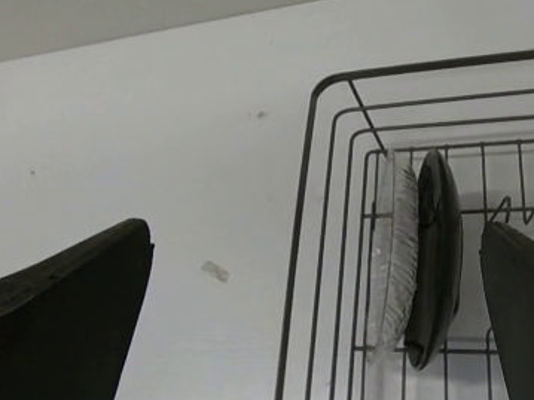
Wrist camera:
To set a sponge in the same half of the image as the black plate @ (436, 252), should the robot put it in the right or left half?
Right.

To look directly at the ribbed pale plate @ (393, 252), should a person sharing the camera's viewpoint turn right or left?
Right.

